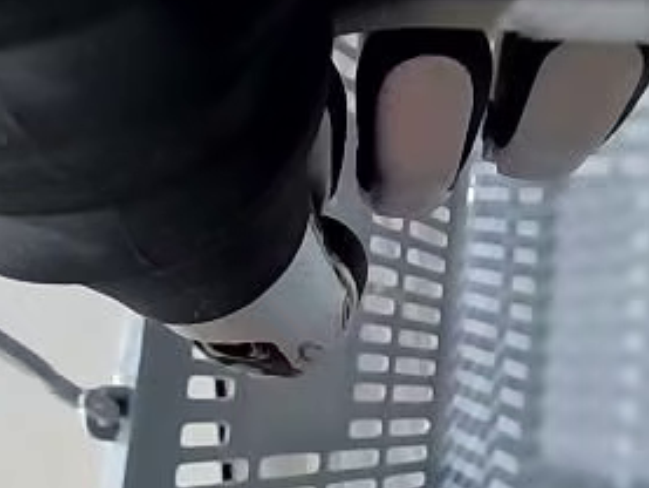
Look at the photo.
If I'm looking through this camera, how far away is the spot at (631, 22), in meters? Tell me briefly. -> Measured from the camera, the spot at (631, 22) is 0.069 meters away.
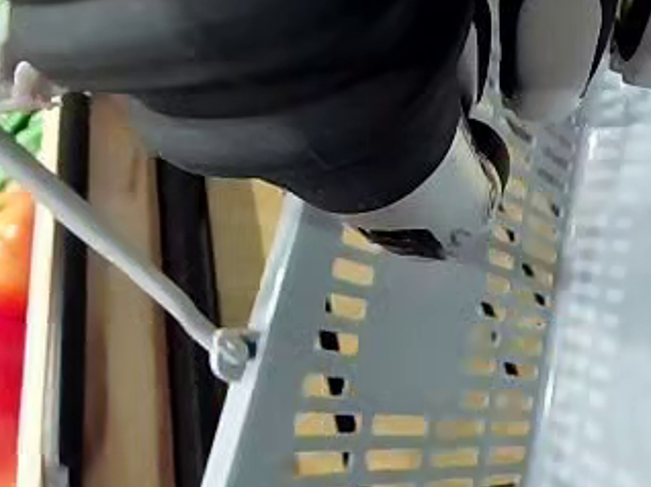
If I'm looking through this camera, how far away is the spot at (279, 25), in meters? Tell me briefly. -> Measured from the camera, the spot at (279, 25) is 0.056 meters away.
